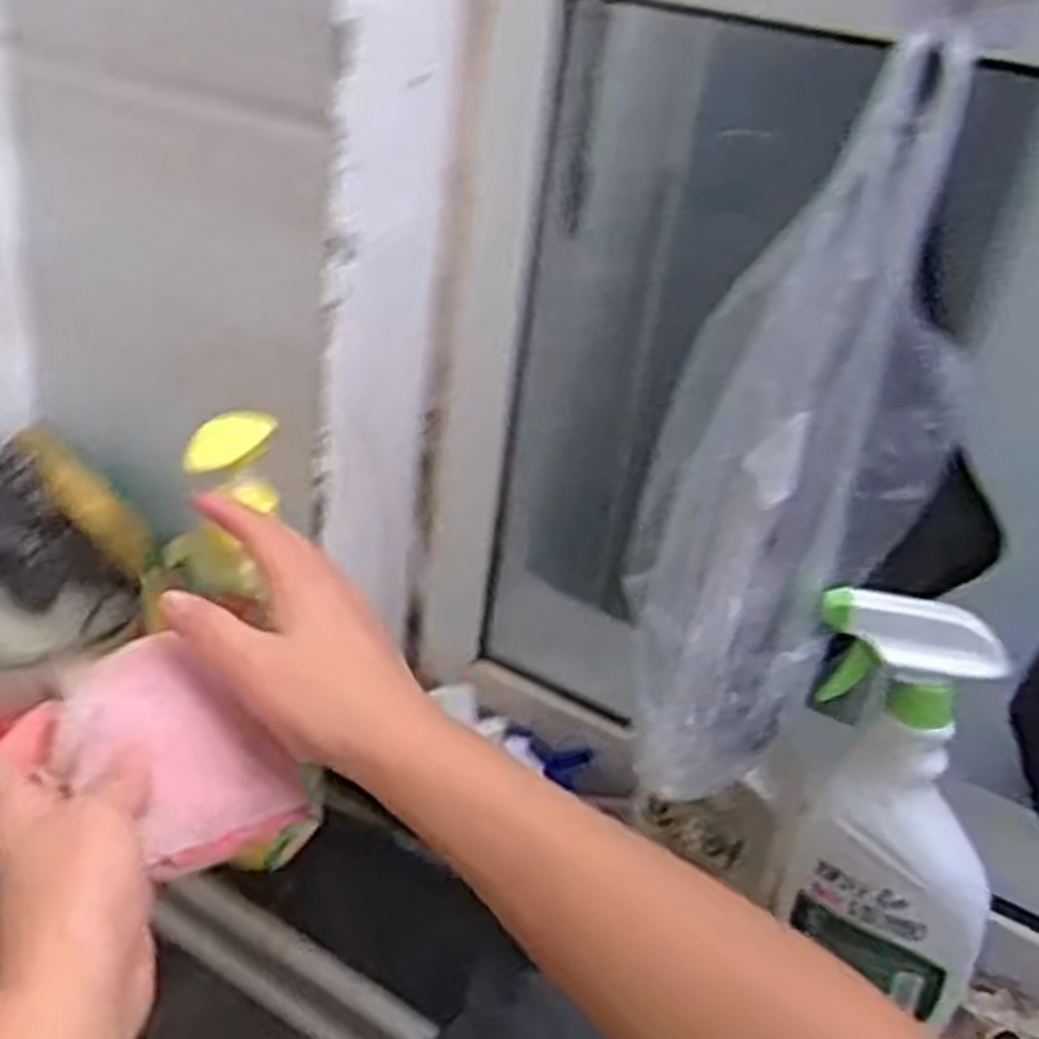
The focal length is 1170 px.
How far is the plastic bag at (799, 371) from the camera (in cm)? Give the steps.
Edge pixels: (974, 50), (634, 740)
Physical span ≈ 36.1 cm
Span in the image = √((974 − 634)² + (740 − 50)²) = 769 px
Depth = focal length × physical span / span in the image = 1170 × 36.1 / 769 = 54.9 cm
